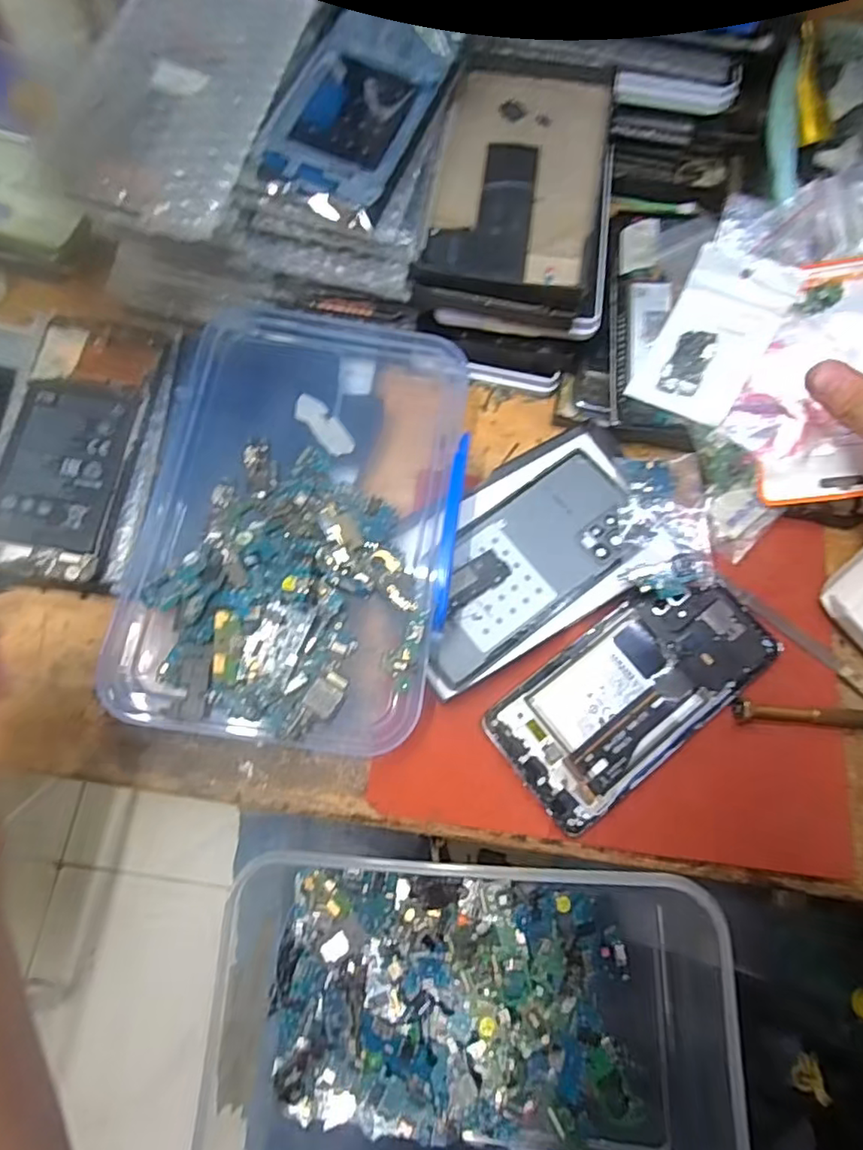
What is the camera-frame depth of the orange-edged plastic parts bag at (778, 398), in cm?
34.0
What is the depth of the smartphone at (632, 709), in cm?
32.9
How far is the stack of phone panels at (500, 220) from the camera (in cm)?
36.1
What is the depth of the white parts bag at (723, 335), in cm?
35.2
